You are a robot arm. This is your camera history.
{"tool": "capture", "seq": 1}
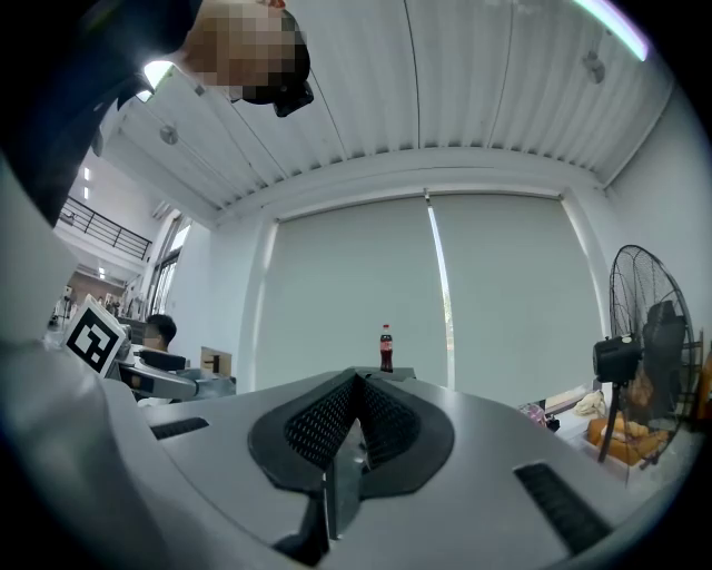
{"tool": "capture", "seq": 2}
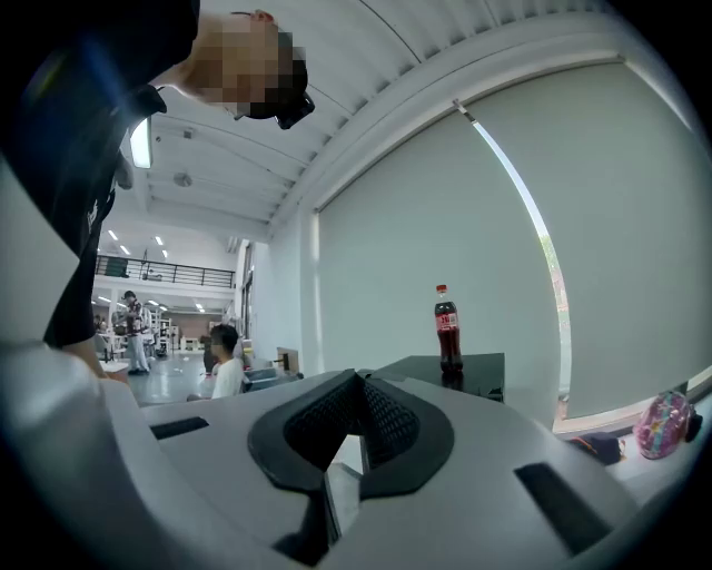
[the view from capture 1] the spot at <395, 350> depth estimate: 1.17 metres
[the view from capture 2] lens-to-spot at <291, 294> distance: 1.67 metres
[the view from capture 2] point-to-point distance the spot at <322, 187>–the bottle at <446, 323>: 1.76 metres
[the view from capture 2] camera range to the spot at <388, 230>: 1.14 metres
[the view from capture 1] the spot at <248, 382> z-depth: 1.29 metres
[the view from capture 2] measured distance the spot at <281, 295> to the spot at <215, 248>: 5.43 metres
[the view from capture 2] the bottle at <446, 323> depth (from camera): 0.40 metres
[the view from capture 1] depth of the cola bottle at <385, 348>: 0.77 metres
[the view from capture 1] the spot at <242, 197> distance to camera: 1.83 metres
